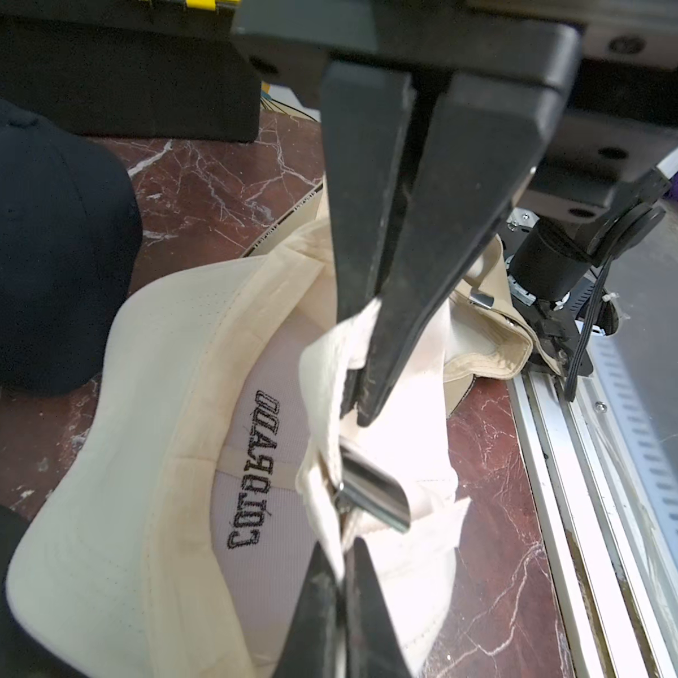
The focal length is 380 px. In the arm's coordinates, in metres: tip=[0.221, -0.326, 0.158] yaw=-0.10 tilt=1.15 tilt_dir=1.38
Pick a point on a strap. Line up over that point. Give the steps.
Strap: at (327, 376)
Going straight down, the gripper lands at: (339, 552)
Error right in the image: about -0.009 m
Error up in the image: about 0.026 m
Image right, in the arm's axes = (cos(yaw), sin(yaw)) = (cos(-0.10), sin(-0.10)) = (0.995, -0.100)
Image up, in the arm's axes = (-sin(yaw), cos(yaw)) = (0.100, 0.995)
Move = error right * image right + error up * image up = -0.009 * (0.995, -0.100) + 0.026 * (0.100, 0.995) = (-0.006, 0.027) m
New position = tip + move = (0.221, -0.326) + (-0.006, 0.027) = (0.215, -0.299) m
Distance to move = sqrt((-0.006)^2 + 0.027^2) = 0.028 m
Lined up already (within 0.02 m)? 0.028 >= 0.02, so no
